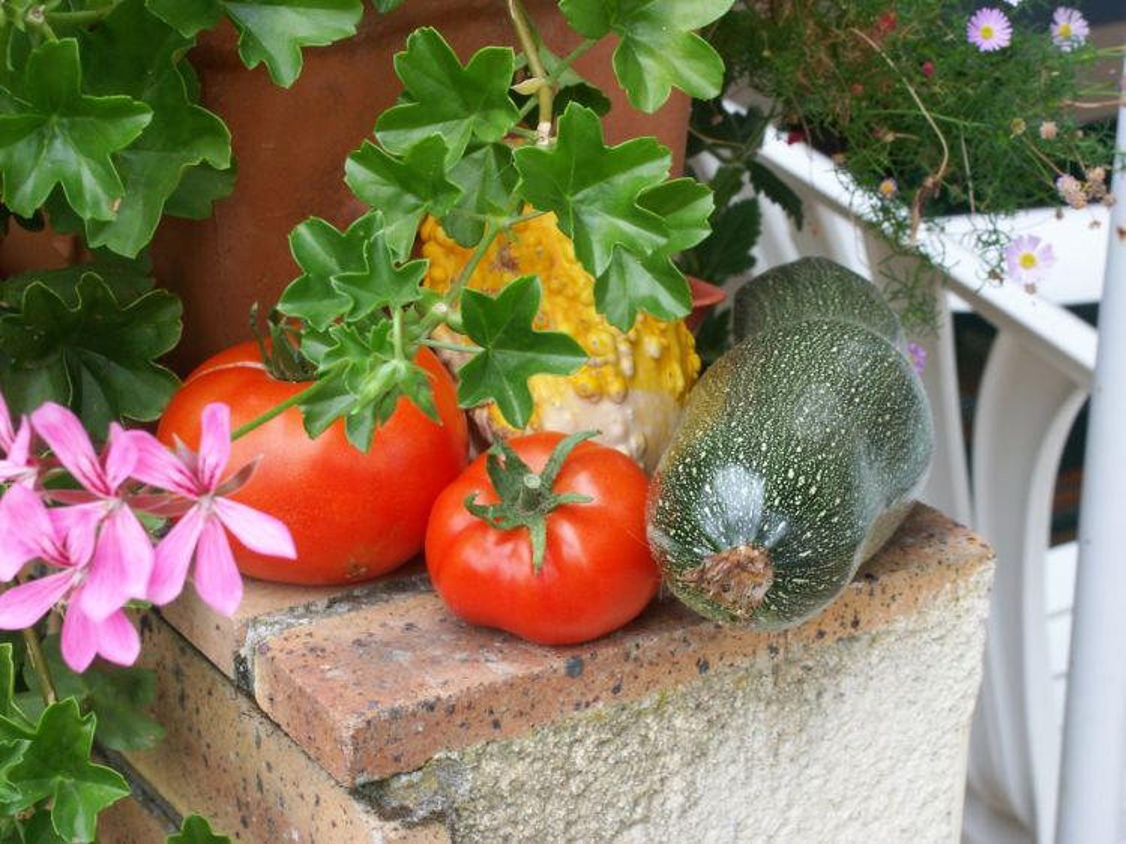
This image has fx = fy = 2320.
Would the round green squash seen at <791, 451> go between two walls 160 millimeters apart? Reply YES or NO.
YES
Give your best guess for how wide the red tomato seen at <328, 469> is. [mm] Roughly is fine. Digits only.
91
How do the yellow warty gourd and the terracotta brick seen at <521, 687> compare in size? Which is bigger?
terracotta brick
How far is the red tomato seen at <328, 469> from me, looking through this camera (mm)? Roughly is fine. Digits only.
746
